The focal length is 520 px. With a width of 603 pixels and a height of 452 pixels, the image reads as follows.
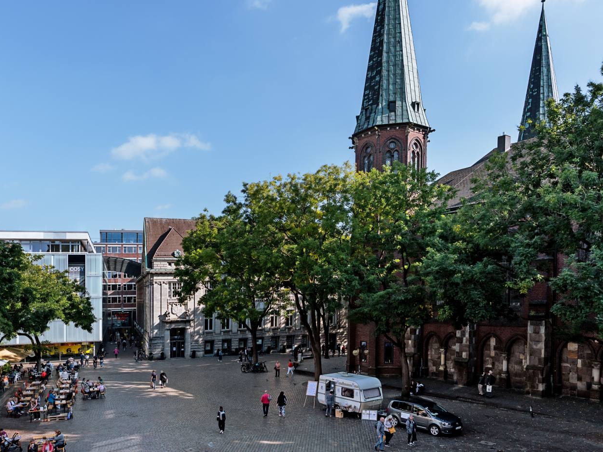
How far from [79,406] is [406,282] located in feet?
65.7

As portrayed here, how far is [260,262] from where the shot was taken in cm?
3086

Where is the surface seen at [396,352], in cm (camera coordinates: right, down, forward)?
(738, 1002, 4240)

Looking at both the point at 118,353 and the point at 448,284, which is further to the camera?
the point at 118,353

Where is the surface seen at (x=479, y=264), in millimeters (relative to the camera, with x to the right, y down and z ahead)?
(7482, 1655, 23366)

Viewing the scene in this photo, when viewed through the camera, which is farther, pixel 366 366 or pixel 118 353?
pixel 118 353

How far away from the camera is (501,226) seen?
23912 millimetres

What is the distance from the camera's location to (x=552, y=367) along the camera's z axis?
3345cm

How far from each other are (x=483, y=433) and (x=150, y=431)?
1478 centimetres

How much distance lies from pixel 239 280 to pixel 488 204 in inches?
662

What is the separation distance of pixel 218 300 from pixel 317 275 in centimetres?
1137

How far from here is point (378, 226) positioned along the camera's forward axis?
3079cm

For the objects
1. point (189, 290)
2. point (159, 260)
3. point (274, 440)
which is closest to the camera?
point (274, 440)

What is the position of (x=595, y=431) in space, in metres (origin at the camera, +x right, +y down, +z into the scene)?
(12.67, 8.98, 24.47)

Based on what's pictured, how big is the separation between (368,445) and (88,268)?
45.3 m

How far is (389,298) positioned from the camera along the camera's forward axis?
2752 centimetres

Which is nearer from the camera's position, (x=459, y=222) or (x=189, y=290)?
(x=459, y=222)

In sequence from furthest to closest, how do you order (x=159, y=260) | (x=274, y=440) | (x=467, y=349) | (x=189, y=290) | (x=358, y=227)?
(x=159, y=260)
(x=189, y=290)
(x=467, y=349)
(x=358, y=227)
(x=274, y=440)

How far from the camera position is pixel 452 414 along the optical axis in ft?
78.2

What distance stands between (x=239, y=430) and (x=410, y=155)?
3891 cm

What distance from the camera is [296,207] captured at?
107 ft

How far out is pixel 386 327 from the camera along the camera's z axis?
28835 mm

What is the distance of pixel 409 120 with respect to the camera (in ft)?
179
